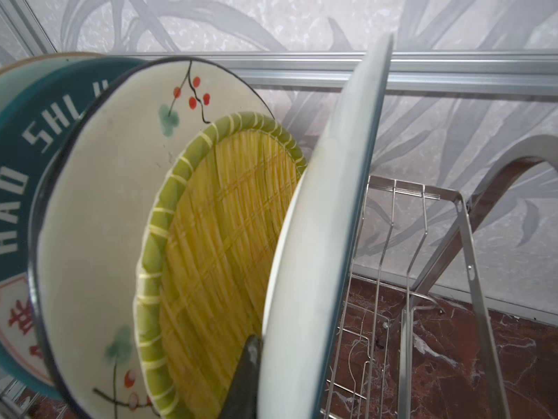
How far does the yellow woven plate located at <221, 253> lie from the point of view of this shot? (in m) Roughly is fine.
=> 0.12
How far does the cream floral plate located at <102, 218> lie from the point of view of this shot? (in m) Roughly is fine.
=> 0.08
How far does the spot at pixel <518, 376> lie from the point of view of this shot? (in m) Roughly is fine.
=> 0.40
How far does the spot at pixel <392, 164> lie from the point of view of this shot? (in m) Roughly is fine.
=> 0.38
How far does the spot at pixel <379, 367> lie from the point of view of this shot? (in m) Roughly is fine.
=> 0.42
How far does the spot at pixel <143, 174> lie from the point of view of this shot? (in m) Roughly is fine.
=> 0.10
